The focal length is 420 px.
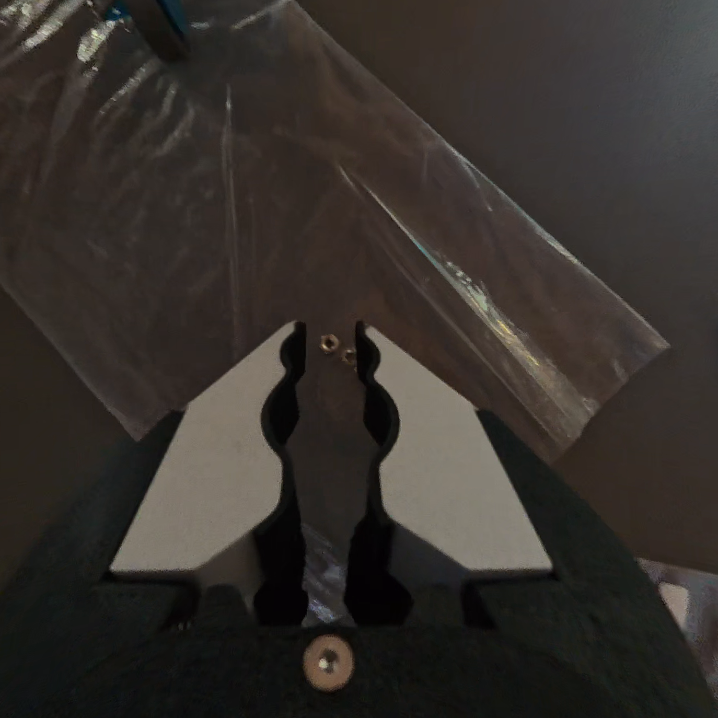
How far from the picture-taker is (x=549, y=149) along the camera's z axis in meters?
0.18

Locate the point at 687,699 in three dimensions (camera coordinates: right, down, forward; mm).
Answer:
(39, 40, 51)

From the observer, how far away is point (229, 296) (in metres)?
0.17

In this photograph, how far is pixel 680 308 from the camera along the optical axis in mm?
169

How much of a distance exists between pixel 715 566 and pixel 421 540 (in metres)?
0.15

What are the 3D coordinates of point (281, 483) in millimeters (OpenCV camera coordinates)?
(-15, 23, 76)

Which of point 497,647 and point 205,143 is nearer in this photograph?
point 497,647

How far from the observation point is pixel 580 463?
0.527 feet

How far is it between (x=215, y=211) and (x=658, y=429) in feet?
0.64

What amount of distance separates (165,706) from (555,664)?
0.146 feet

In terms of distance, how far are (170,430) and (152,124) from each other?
0.16 meters

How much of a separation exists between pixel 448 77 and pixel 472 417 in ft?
0.53

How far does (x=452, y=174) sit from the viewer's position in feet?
0.58

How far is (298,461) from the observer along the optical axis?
0.527ft

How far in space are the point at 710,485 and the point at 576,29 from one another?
19.0cm

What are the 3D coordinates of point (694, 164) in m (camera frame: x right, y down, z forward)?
(0.132, -0.077, 0.178)

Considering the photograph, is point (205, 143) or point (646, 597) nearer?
point (646, 597)

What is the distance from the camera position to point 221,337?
0.17 metres

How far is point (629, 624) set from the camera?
58 millimetres

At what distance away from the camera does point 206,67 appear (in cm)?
18.7
